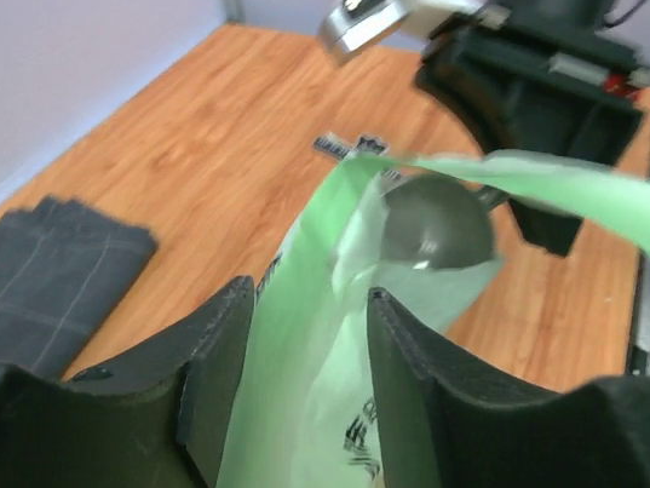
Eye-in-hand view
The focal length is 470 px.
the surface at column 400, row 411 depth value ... 10.1 centimeters
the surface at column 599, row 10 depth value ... 22.3 centimeters
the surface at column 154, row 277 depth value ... 49.3 centimeters
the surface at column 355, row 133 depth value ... 61.7 centimeters
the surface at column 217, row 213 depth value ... 54.5 centimeters
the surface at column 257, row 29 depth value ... 83.9 centimeters
